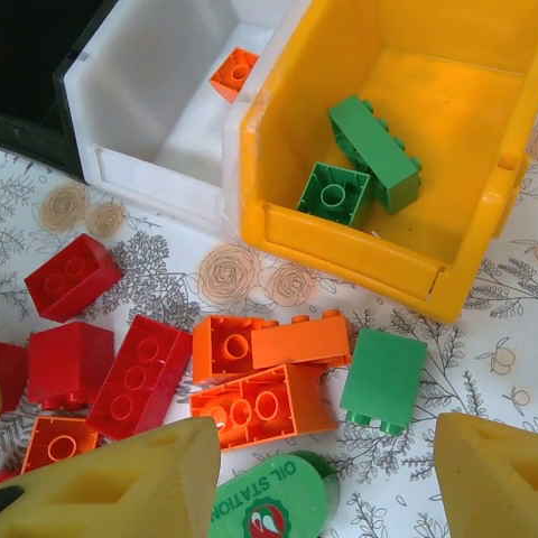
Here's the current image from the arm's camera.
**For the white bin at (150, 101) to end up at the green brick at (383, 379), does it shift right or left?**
Right.

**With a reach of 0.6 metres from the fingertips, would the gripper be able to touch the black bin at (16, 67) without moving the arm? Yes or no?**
Yes.

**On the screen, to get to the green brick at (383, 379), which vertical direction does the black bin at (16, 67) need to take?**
Down.

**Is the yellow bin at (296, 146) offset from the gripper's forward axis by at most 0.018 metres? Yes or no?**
No.

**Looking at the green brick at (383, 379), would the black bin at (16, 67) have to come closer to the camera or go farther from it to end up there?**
Closer.

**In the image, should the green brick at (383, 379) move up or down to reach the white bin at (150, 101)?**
Up.

